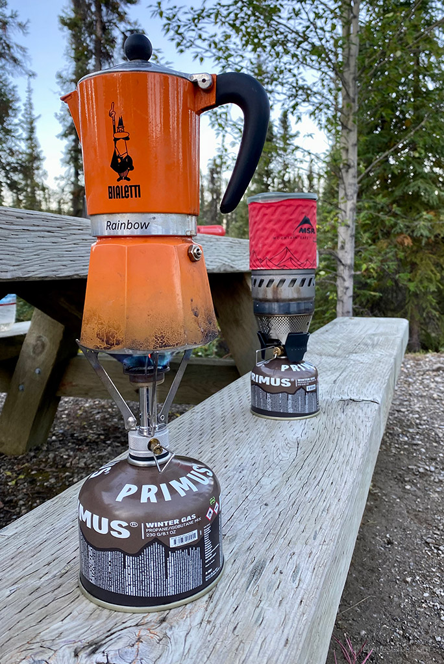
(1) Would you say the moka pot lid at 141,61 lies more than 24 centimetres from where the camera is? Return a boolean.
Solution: True
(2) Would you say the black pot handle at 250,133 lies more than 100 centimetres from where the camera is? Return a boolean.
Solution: False
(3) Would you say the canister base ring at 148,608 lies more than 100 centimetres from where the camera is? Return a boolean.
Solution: False
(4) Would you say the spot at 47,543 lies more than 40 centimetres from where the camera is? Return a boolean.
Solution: True
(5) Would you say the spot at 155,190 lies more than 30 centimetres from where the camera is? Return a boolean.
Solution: True
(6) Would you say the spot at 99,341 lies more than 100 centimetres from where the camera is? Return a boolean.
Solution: False
